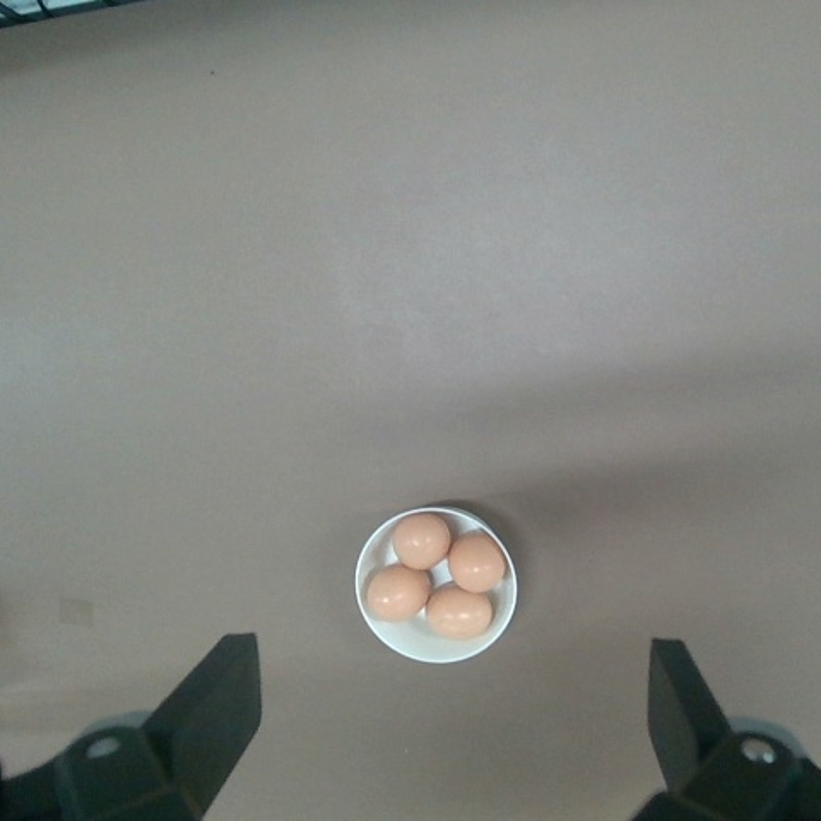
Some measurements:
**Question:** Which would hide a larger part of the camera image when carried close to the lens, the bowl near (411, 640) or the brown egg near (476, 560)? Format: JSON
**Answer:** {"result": "the bowl"}

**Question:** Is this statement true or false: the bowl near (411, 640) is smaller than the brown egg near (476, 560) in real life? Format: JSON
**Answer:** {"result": "false"}

